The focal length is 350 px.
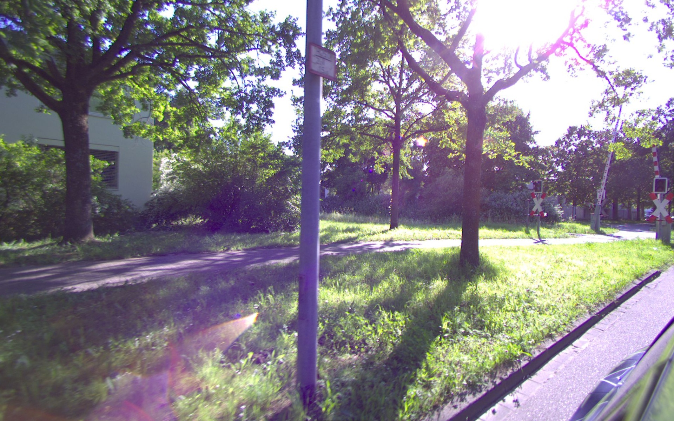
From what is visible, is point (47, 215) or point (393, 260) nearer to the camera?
point (393, 260)

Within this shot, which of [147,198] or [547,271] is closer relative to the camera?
[547,271]

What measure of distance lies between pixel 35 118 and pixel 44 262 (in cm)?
1132

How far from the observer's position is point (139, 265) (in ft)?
23.4

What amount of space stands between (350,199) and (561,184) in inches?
1081

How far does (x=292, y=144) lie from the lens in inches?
653

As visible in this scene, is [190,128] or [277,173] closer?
[190,128]

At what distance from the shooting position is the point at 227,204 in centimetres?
1657

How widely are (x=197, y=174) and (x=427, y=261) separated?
13404mm

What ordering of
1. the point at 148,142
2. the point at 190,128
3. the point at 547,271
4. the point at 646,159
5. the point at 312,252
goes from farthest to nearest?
the point at 646,159, the point at 148,142, the point at 190,128, the point at 312,252, the point at 547,271

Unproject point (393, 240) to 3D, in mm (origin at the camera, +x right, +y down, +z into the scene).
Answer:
(2254, 1201, 12951)

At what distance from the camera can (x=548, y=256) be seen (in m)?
9.11

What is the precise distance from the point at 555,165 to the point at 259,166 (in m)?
45.3

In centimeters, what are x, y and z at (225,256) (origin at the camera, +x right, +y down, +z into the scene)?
(-258, 115, 836)

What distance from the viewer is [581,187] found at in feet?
145

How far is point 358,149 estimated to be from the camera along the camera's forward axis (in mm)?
21304

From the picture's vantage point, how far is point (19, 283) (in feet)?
18.0

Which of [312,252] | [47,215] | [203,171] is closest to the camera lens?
[312,252]

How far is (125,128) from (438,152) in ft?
112

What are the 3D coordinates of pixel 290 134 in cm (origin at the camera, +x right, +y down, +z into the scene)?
(-198, -326, 1644)

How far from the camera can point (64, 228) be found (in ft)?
29.6

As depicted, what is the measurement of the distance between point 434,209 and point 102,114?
29355 mm

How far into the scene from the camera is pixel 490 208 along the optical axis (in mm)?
32259
